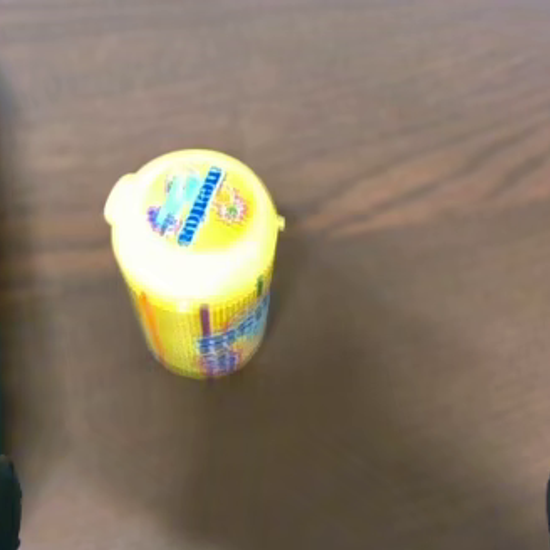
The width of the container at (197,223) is 2in.
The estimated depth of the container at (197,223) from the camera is 7in.
